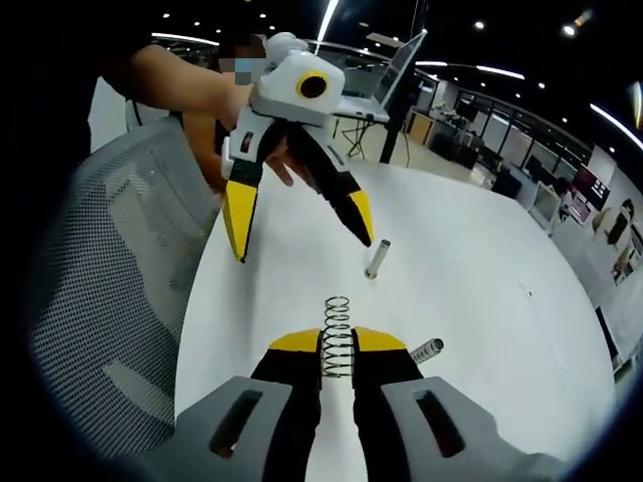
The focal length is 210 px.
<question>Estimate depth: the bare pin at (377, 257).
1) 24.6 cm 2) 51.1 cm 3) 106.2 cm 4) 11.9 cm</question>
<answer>1)</answer>
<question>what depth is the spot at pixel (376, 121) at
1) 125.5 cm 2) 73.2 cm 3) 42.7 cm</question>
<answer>3)</answer>
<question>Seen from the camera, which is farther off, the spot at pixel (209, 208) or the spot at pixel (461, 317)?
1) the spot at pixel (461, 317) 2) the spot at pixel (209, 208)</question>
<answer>2)</answer>
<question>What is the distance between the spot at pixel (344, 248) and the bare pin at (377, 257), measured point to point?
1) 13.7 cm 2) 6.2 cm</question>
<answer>2)</answer>
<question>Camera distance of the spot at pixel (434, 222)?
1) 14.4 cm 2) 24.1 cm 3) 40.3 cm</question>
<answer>3)</answer>
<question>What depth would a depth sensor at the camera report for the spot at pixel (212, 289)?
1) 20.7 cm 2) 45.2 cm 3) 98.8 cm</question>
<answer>1)</answer>
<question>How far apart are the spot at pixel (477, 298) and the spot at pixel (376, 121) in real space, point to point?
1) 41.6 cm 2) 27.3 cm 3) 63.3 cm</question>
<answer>1)</answer>
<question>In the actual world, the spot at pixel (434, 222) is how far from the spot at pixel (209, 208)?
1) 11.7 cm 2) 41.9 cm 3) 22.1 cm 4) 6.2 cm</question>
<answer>2)</answer>
